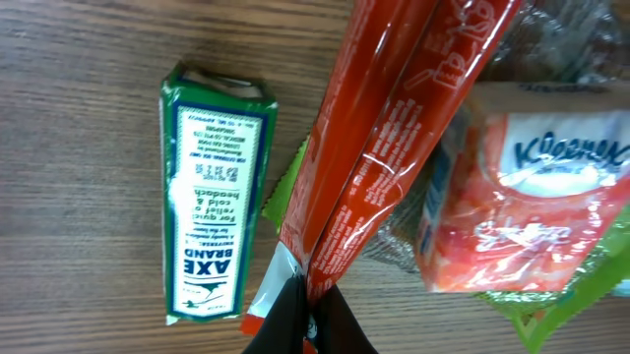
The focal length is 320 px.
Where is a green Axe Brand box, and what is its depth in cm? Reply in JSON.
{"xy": [218, 197], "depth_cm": 10.2}
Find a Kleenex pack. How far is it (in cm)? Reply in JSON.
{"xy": [533, 197], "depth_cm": 8.9}
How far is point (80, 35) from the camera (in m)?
0.099
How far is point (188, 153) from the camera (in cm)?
9.3
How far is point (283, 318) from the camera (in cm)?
6.7
